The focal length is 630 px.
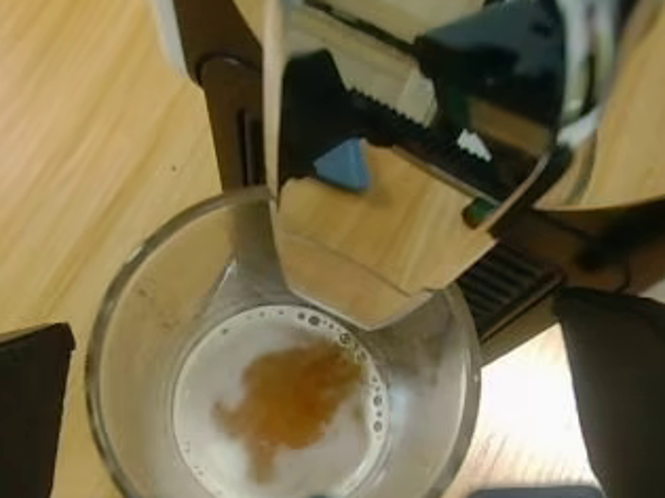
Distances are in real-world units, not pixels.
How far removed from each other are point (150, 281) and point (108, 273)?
117mm

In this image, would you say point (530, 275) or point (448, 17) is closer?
point (448, 17)

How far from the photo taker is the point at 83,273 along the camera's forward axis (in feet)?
0.73

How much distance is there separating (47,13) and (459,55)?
0.25 m

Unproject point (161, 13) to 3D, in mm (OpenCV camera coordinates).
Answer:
(-28, -37, 109)

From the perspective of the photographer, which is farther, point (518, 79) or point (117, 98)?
point (117, 98)

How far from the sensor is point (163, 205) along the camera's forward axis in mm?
236

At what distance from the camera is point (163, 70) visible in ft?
0.84

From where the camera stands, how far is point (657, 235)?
99 mm

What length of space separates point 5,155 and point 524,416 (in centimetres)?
21.2

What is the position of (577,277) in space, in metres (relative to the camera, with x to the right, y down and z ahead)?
(0.045, 0.005, 0.117)

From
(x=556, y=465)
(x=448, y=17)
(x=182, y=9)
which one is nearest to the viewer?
(x=448, y=17)

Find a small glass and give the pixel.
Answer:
[281, 401]

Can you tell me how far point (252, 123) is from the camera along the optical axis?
0.13 m

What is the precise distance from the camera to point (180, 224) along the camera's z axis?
0.12 meters

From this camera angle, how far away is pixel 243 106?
0.12 meters

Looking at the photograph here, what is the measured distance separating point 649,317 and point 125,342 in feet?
0.29

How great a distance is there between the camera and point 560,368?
0.23 meters
